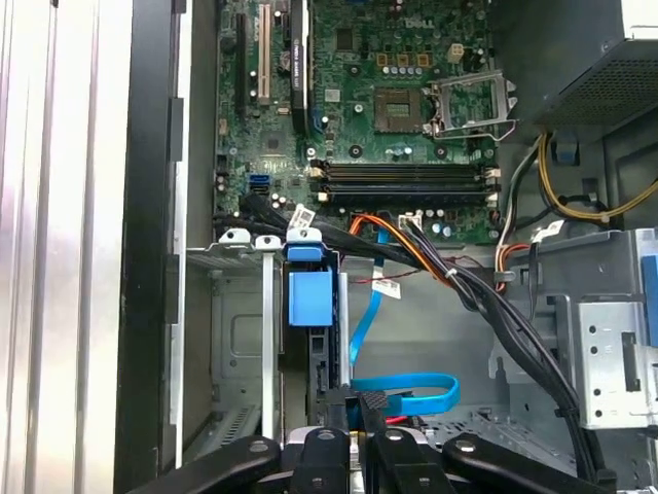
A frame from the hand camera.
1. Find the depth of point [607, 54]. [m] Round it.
0.23 meters
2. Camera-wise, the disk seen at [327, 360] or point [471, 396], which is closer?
the disk seen at [327, 360]
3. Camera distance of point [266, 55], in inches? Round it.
14 inches
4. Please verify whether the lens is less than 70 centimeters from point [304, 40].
yes
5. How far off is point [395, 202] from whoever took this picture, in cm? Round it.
34 centimeters
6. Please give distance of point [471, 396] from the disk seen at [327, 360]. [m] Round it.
0.21 meters
